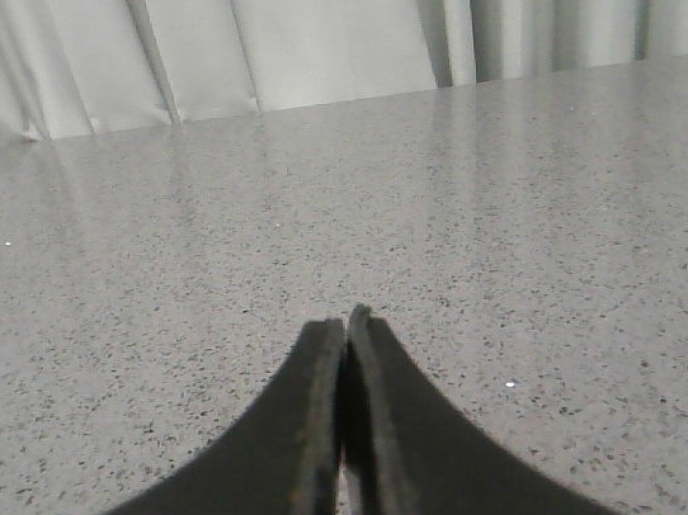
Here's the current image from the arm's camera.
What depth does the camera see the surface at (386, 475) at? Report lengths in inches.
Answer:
Depth: 2.9 in.
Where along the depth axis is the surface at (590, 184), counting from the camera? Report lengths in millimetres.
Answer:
Depth: 386 mm.
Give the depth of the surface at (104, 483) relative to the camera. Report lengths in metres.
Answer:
Depth: 0.218 m.
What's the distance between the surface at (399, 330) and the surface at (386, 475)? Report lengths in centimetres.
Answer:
About 20.2 cm apart.
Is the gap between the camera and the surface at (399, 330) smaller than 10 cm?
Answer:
No.
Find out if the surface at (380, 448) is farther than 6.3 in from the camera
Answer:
No.
